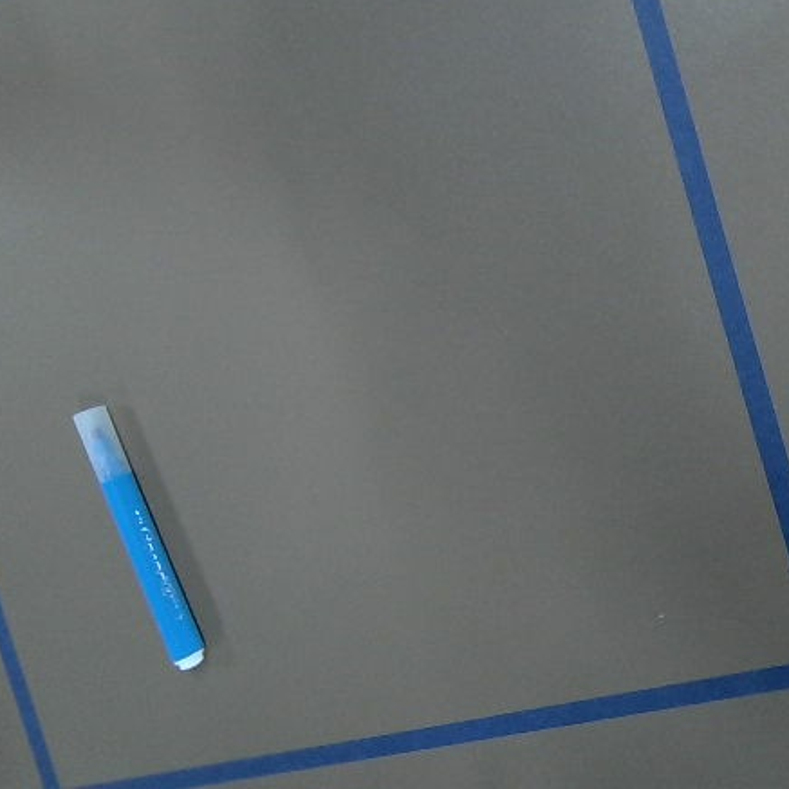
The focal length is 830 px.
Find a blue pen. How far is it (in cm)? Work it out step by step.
Location: (156, 573)
Opposite edges: (89, 410), (194, 668)
Apparent size = sqrt((194 - 89)**2 + (668 - 410)**2) = 279 px
Physical size ~ 13.3 cm
Distance = focal length * physical size / apparent size = 830 * 13.3 / 279 = 39.6 cm
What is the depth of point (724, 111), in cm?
32.8
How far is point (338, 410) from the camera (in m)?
0.379
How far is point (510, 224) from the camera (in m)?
0.353
